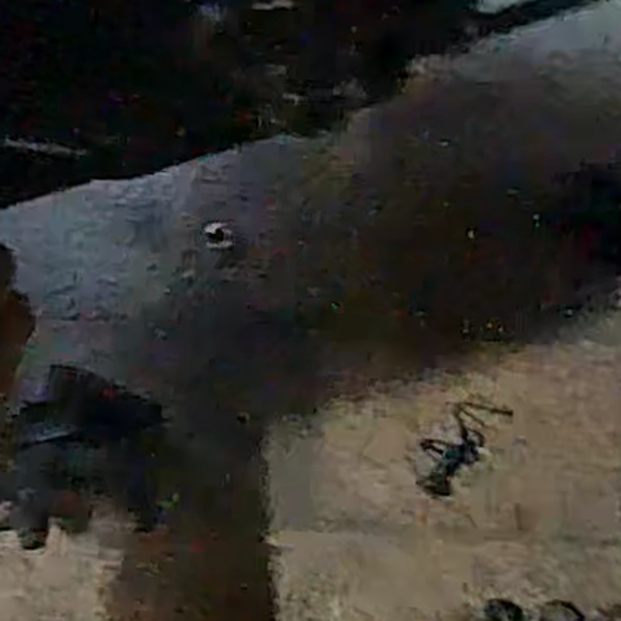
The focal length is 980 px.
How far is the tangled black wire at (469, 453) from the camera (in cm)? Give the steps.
Edges: (503, 406), (426, 495)
Real size ≈ 5.9 cm
Size in the image = √((503 − 426)² + (495 − 406)²) = 118 px
Distance = focal length × real size ÷ size in the image = 980 × 5.9 ÷ 118 = 49.0 cm
